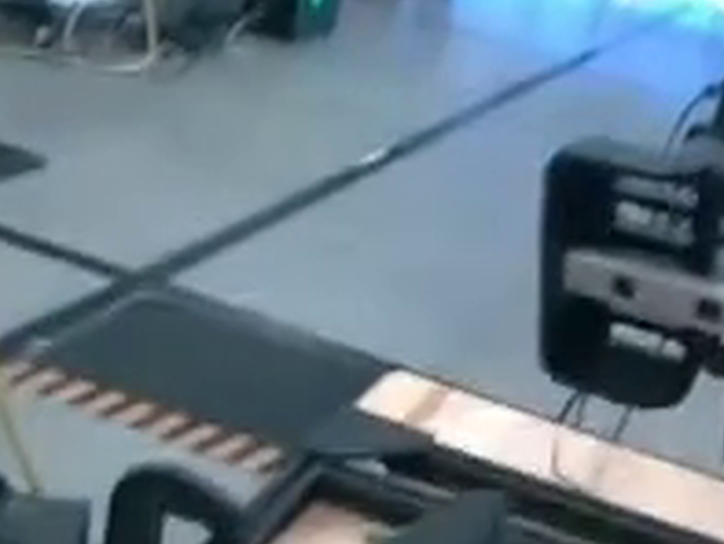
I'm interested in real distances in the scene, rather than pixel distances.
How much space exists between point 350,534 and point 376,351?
82.34 inches

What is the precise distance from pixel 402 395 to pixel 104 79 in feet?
11.75

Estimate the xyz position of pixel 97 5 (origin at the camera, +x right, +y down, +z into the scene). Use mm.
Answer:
(-857, -901, 4473)

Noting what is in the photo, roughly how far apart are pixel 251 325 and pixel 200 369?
0.793ft

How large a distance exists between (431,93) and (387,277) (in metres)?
1.89

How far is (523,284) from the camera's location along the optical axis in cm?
325.9

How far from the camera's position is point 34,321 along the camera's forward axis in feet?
8.78

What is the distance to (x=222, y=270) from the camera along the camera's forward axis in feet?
10.00

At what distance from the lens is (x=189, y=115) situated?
411.0 cm

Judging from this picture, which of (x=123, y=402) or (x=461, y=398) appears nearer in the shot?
(x=461, y=398)

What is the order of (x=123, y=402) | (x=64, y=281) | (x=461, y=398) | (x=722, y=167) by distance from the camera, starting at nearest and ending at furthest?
(x=722, y=167)
(x=461, y=398)
(x=123, y=402)
(x=64, y=281)

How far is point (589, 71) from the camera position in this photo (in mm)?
5276

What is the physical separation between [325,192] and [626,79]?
209.8cm

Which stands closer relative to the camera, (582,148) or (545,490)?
(582,148)

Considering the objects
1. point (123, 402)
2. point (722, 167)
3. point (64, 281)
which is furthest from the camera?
point (64, 281)

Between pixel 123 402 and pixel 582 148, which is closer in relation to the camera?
pixel 582 148

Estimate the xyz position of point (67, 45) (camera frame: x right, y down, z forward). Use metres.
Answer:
(-0.941, -0.751, 4.425)

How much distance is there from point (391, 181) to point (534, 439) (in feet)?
10.07

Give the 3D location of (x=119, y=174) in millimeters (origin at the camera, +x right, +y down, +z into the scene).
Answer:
(-625, -258, 3521)

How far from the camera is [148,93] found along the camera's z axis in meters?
4.22

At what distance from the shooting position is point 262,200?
3.52 metres

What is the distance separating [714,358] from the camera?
24.7 cm

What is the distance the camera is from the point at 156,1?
15.097 feet
